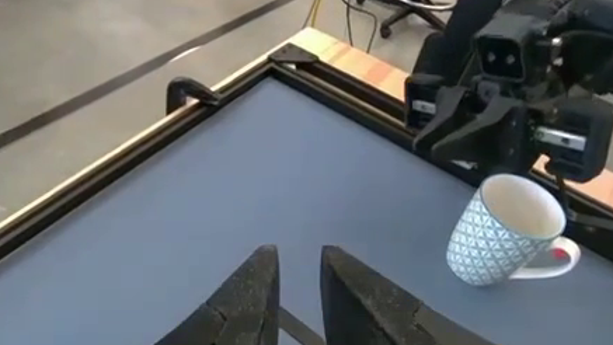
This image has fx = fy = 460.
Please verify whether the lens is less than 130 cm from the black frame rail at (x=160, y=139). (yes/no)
Yes.
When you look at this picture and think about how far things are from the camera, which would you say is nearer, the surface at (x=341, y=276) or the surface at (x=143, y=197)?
The surface at (x=341, y=276).
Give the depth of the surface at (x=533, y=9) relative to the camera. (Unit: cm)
Approximately 39.5 cm.
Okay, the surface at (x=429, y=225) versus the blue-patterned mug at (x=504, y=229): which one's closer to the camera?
The blue-patterned mug at (x=504, y=229).
